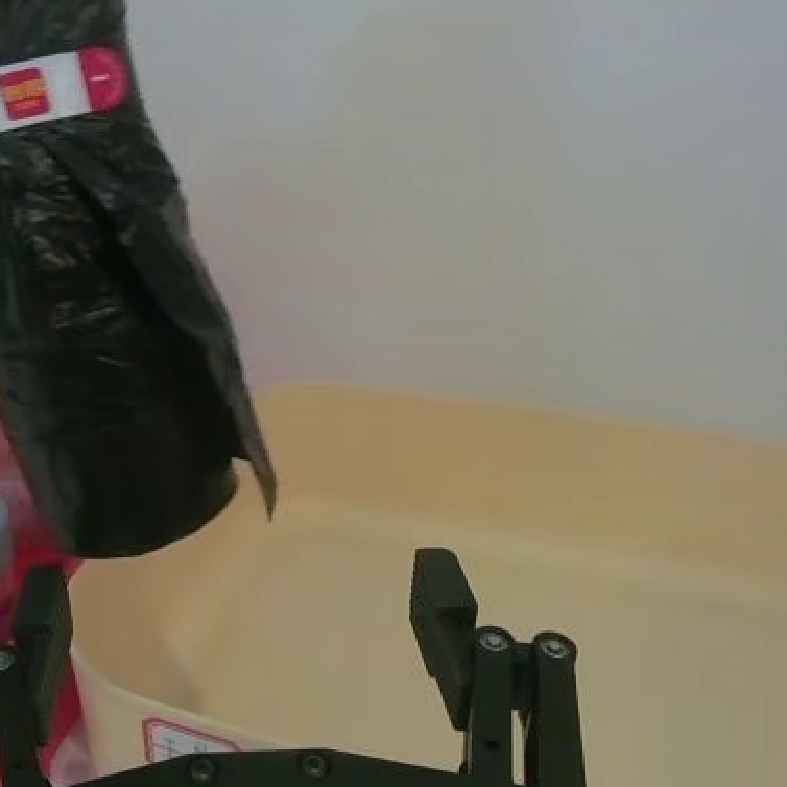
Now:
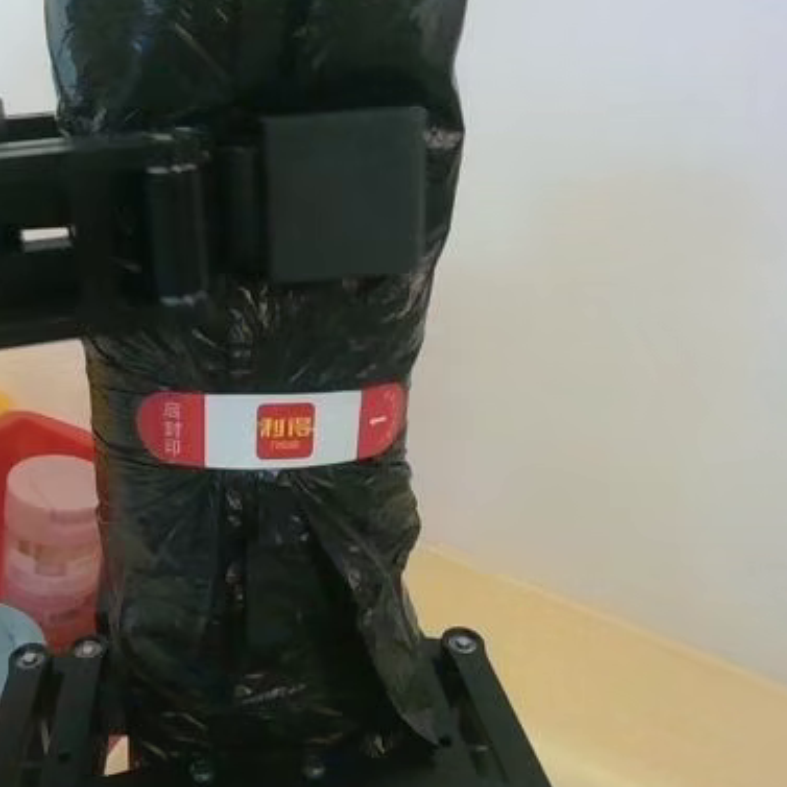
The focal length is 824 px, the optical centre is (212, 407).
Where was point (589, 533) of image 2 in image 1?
[490, 346]
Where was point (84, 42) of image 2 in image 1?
on the gripper
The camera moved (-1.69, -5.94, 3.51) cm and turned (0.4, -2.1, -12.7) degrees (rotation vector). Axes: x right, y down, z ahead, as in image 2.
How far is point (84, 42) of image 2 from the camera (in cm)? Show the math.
Match in image 1: it moves with the camera, so can't triangulate
Depth: about 9.4 cm
